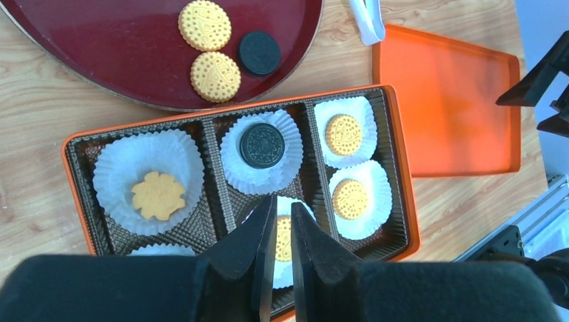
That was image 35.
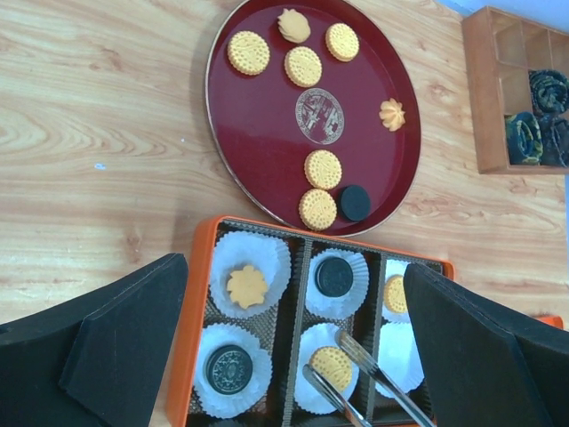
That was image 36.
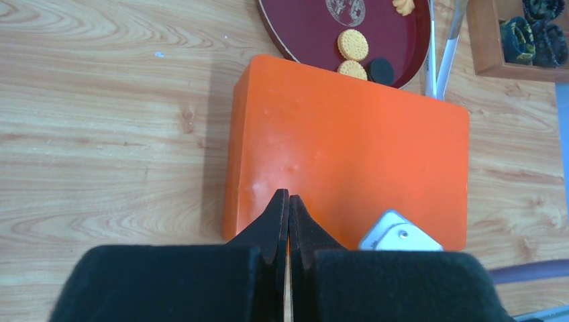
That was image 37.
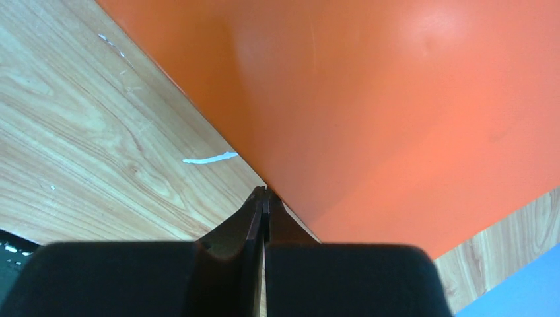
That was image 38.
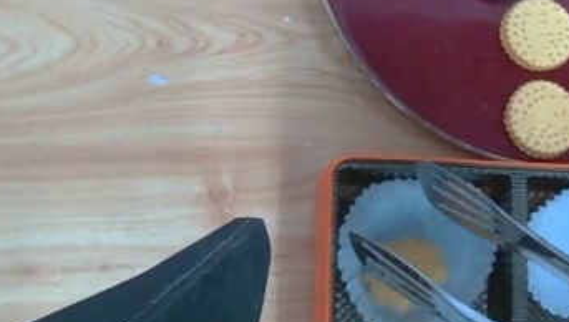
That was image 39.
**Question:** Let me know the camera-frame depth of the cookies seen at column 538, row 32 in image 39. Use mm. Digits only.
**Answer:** 426

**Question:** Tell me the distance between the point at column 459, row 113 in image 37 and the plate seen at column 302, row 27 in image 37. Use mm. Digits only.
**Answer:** 246

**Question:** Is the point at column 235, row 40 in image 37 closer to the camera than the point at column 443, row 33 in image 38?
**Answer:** nope

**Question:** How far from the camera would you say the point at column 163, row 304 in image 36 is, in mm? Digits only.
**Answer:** 125

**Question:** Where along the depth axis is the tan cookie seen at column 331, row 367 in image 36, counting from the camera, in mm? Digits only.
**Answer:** 430

